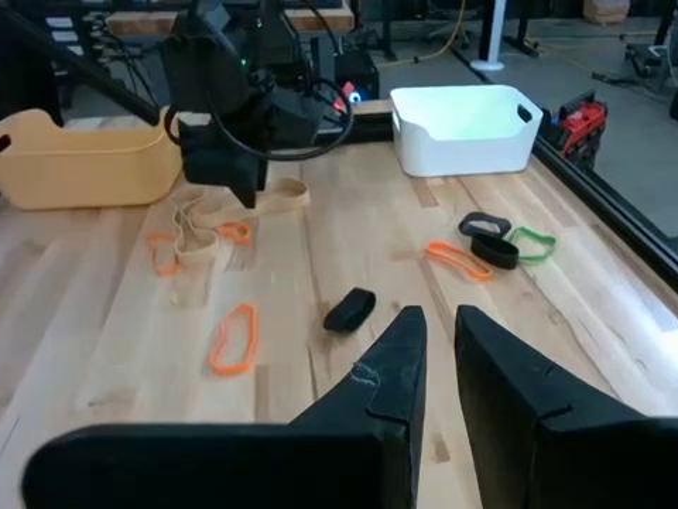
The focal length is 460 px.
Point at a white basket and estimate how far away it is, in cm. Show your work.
Pixel: (452, 140)
Opposite edges: (394, 133), (537, 127)
Span in the image = sqrt((537 - 394)^2 + (133 - 127)^2) = 143 px
Physical span: about 19.1 cm
Depth = focal length * physical span / span in the image = 460 * 19.1 / 143 = 61.4 cm
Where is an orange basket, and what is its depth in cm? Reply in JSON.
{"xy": [54, 167], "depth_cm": 50.6}
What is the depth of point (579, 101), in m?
2.131
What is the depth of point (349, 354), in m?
0.383
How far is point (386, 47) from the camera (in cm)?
406.2
